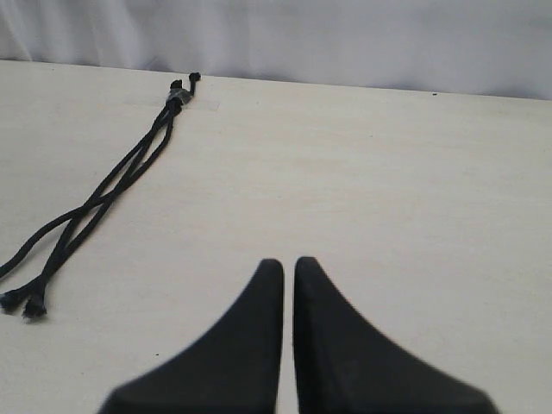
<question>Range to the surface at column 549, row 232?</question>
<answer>roughly 16.3 inches</answer>
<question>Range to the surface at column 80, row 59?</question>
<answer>roughly 28.9 inches</answer>
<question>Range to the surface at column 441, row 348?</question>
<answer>roughly 12.2 inches</answer>
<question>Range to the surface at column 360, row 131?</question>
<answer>roughly 22.5 inches</answer>
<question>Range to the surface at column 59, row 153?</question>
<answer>roughly 19.9 inches</answer>
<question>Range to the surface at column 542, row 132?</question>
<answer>roughly 22.9 inches</answer>
